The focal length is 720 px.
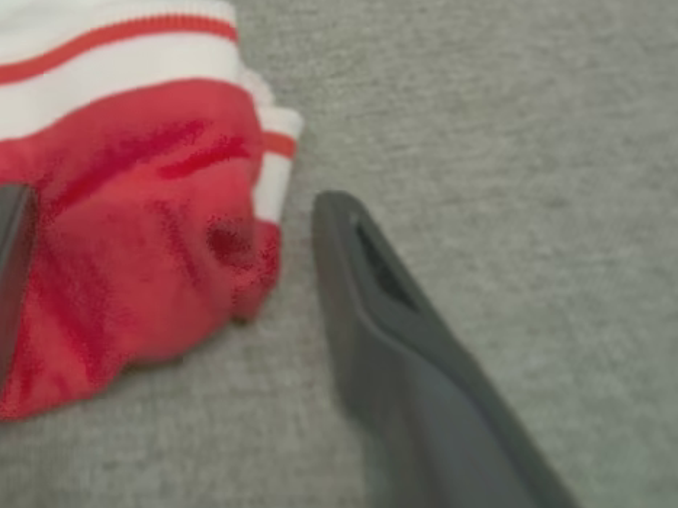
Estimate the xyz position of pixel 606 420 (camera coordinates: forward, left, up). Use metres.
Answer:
(0.097, -0.031, -0.020)

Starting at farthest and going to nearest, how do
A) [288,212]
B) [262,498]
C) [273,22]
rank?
[273,22]
[288,212]
[262,498]

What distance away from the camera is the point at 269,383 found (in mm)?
92

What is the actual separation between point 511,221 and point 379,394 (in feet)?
0.124

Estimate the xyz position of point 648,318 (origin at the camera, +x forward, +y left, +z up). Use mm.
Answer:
(105, -39, -8)

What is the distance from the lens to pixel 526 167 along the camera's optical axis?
0.116 metres

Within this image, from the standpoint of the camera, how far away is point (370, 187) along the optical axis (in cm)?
11.0

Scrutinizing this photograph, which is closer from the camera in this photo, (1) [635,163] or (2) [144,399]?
(2) [144,399]

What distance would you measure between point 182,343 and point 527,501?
4.1 cm

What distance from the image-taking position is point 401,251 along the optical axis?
4.11 inches

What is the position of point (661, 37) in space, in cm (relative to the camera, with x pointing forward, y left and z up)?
(13.6, -5.6, 3.9)

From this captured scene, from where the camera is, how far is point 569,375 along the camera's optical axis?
9.9cm

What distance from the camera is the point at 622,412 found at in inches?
3.83

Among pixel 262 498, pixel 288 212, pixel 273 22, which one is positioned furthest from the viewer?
pixel 273 22

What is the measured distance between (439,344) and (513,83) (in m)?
0.060

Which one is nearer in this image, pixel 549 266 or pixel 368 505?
pixel 368 505

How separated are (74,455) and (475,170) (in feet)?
0.232

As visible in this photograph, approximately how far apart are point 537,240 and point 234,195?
0.045 metres

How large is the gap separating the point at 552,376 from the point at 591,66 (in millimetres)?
59

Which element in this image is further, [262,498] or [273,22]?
[273,22]

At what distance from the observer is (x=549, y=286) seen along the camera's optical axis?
0.105m

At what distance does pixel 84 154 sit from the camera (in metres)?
0.090

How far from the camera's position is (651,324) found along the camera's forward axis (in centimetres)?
10.4
